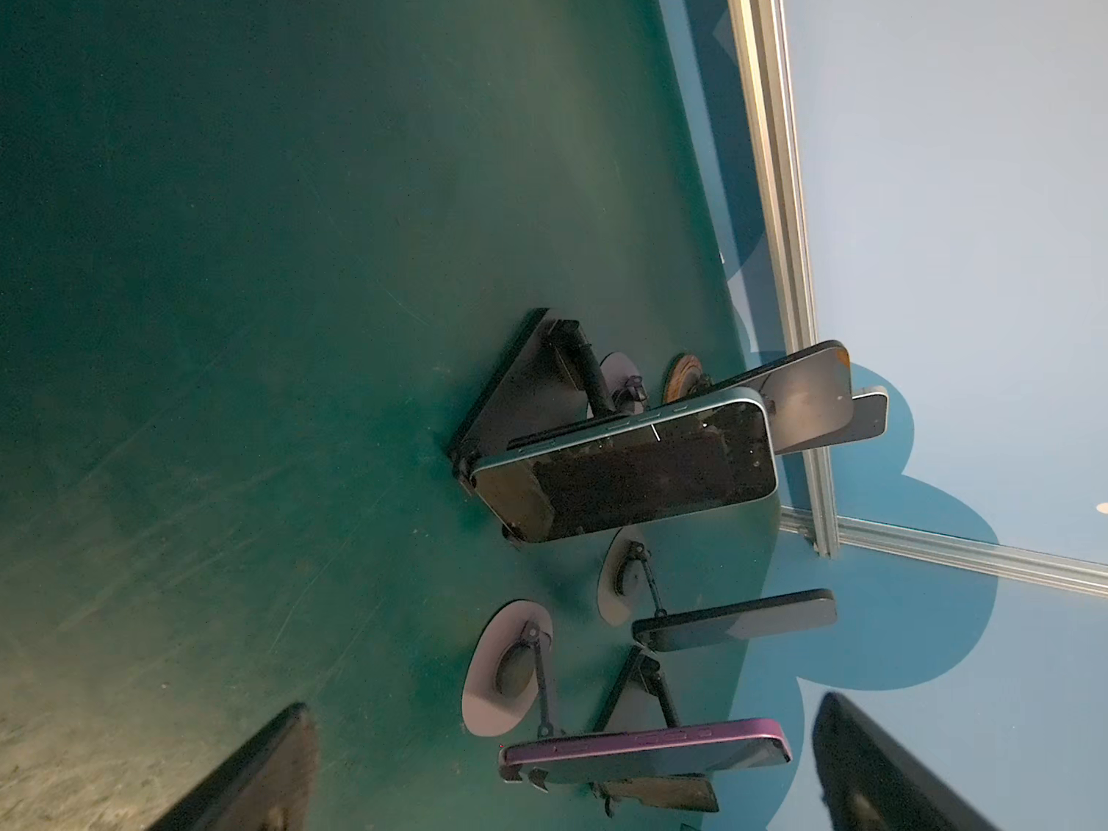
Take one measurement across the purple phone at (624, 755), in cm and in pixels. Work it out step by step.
True size ≈ 15.0 cm
Edge pixels: (499, 767), (786, 740)
Size in pixels = sqrt((786 - 499)^2 + (767 - 740)^2) = 288 px
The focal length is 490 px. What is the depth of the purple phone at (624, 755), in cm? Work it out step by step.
Depth = focal length * true size / size in pixels = 490 * 15.0 / 288 = 25.5 cm
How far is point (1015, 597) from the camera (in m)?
0.74
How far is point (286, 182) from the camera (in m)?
0.19
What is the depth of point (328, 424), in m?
0.21
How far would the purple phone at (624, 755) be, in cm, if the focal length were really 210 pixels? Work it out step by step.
Depth = focal length * true size / size in pixels = 210 * 15.0 / 288 = 10.9 cm
